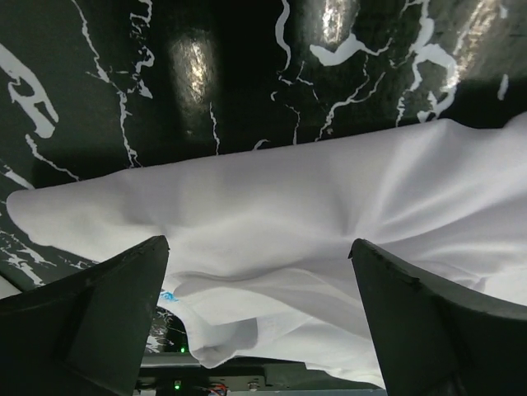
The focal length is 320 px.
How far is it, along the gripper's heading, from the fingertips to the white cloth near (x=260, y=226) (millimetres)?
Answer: Around 6 millimeters
